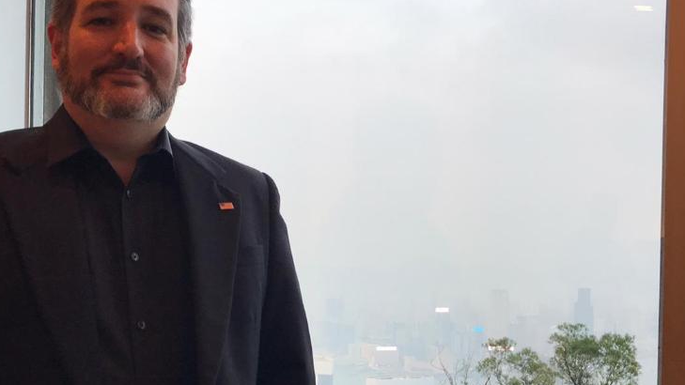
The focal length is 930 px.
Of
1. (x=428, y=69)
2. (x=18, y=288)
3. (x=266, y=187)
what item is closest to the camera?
(x=18, y=288)

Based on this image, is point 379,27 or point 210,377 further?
point 379,27

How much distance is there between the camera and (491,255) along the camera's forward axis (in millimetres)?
1863

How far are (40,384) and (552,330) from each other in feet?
3.17

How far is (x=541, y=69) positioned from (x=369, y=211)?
462mm

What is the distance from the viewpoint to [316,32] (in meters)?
2.06

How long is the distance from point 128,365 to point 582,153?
958mm

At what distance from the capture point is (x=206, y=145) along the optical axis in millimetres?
2160

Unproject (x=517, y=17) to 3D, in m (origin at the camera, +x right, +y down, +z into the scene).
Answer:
(0.35, -0.35, 1.85)

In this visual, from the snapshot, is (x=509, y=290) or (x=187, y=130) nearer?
(x=509, y=290)

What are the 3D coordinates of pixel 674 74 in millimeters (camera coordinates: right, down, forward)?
(582, -207, 1654)

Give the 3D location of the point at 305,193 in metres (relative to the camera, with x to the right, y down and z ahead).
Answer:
(-0.08, 0.00, 2.06)

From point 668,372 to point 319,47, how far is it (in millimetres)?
976

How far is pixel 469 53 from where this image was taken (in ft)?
6.24

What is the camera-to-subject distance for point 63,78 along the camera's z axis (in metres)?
1.46

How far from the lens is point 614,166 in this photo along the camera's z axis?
1.78 metres

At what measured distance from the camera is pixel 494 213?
1.87 metres

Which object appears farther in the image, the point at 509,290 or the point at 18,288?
the point at 509,290

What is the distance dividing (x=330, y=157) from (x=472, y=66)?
1.21 feet

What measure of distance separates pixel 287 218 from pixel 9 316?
2.76 ft

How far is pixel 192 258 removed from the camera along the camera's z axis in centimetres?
143

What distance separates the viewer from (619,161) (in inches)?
69.9

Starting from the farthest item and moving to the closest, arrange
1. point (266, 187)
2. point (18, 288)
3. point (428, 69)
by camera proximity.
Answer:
point (428, 69) → point (266, 187) → point (18, 288)
